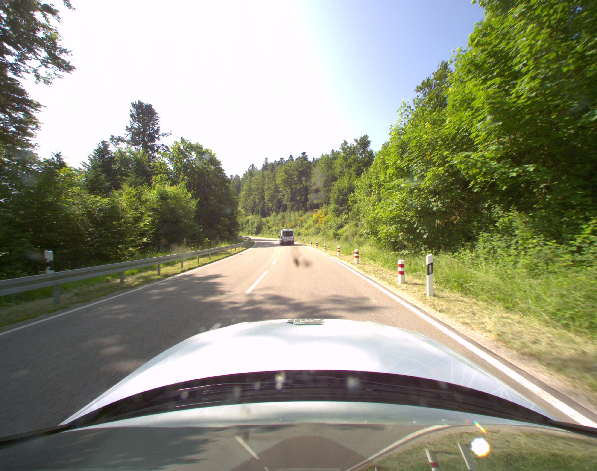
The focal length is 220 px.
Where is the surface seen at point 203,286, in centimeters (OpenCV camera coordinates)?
(-313, 163, 707)

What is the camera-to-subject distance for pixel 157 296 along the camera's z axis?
5920 millimetres

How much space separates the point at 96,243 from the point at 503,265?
681 inches

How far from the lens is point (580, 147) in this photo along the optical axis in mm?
6182

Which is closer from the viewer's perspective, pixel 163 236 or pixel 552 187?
pixel 552 187

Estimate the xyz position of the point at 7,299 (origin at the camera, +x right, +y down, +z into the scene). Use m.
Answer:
(-7.82, 1.71, 5.91)

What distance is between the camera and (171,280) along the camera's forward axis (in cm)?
821

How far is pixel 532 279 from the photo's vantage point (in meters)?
4.65

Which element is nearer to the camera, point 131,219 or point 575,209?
point 575,209

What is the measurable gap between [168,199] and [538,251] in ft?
82.5

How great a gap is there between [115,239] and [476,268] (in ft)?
58.7

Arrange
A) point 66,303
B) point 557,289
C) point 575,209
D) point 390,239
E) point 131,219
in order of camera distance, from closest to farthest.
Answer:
point 557,289, point 66,303, point 575,209, point 390,239, point 131,219

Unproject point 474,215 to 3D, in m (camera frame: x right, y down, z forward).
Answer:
(6.66, -0.73, 8.67)

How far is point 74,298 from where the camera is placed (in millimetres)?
5892

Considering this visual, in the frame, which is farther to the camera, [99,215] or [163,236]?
[163,236]

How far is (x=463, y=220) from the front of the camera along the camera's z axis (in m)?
8.68

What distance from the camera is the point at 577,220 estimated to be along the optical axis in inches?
218

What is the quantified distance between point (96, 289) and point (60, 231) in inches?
267

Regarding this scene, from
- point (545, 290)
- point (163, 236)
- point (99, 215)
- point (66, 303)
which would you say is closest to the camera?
point (545, 290)

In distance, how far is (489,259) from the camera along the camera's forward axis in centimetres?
670

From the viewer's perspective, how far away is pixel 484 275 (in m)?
5.60

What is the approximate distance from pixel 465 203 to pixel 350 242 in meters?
12.7

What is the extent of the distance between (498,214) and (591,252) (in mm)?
2750
